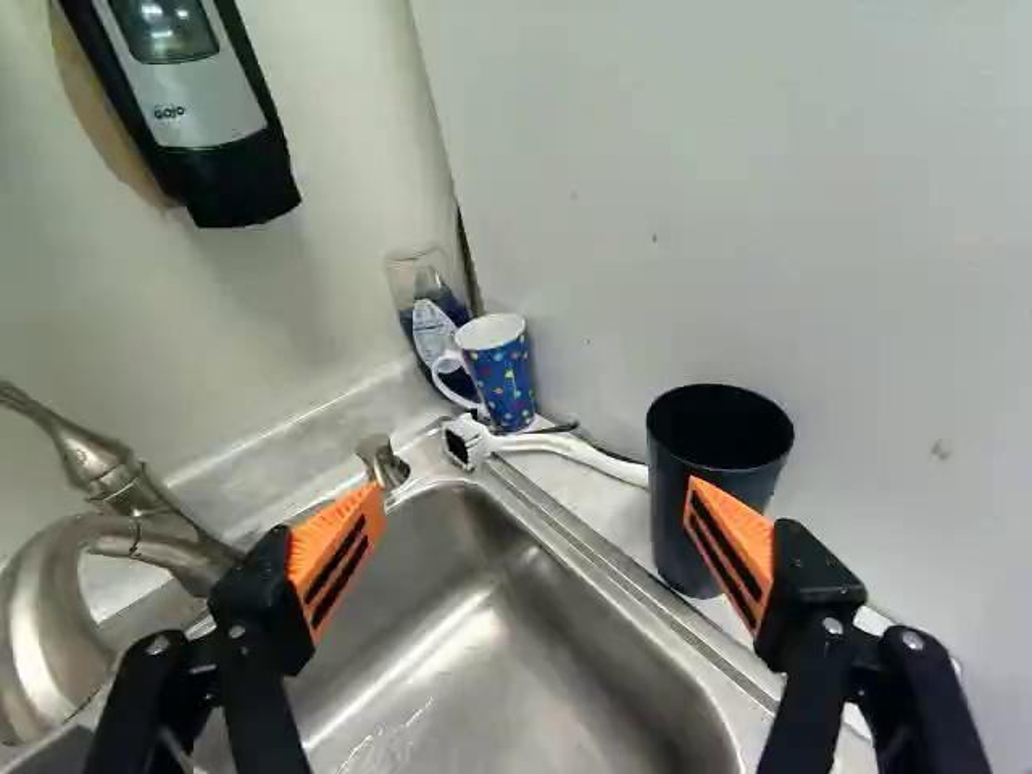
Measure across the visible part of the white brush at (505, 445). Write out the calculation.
Actual size ≈ 20.8 cm
Opposite edges: (444, 440), (611, 456)
Size in pixels = √((611 − 444)² + (456 − 440)²) = 168 px
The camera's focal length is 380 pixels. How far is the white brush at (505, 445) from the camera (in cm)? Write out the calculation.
Distance from the camera = focal length × actual size ÷ size in pixels = 380 × 20.8 ÷ 168 = 47.0 cm
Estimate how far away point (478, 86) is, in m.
0.36
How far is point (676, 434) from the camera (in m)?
0.30
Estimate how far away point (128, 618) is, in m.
0.39
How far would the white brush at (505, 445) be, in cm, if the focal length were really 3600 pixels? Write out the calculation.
Distance from the camera = focal length × actual size ÷ size in pixels = 3600 × 20.8 ÷ 168 = 445.7 cm
